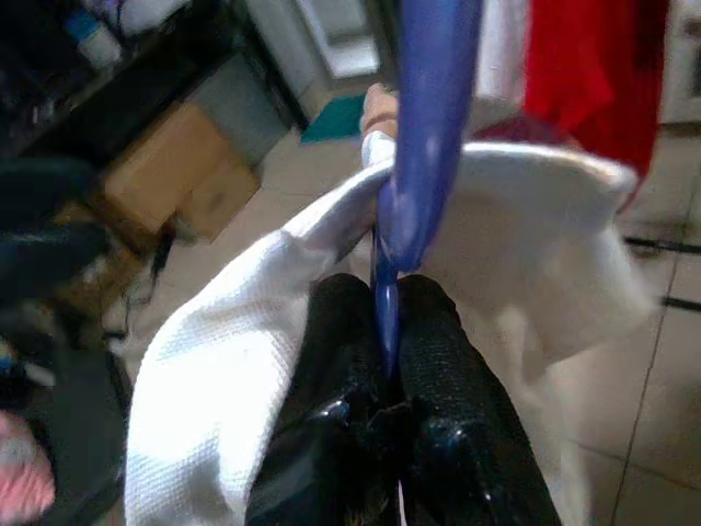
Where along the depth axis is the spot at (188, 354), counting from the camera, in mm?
66 millimeters
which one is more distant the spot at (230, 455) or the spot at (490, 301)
the spot at (490, 301)
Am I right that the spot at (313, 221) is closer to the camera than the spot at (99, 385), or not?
yes
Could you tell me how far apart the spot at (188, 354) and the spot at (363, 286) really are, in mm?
32 millimeters
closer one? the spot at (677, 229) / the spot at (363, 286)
the spot at (363, 286)
